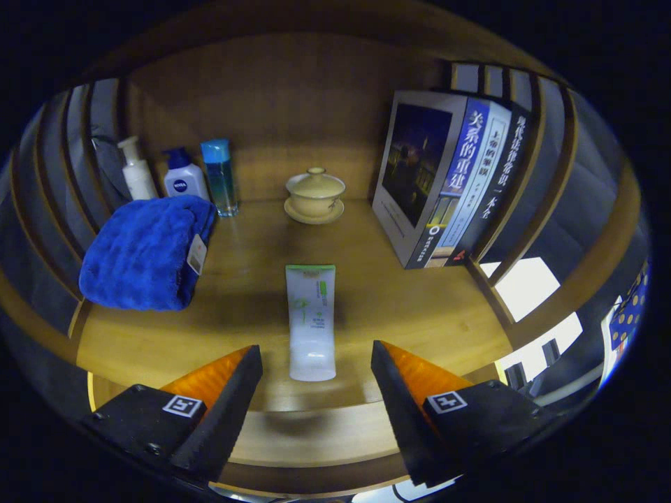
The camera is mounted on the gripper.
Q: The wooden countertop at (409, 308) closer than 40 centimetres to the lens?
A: yep
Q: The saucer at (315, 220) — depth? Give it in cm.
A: It's 35.2 centimetres away.
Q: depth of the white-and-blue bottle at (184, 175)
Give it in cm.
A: The white-and-blue bottle at (184, 175) sits about 28.4 centimetres away.
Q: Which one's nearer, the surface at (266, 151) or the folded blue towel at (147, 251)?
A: The nearer one is the folded blue towel at (147, 251).
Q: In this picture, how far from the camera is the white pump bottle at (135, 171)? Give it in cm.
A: 25.2 centimetres or so.
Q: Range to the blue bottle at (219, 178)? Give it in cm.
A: Its depth is about 30.9 centimetres.
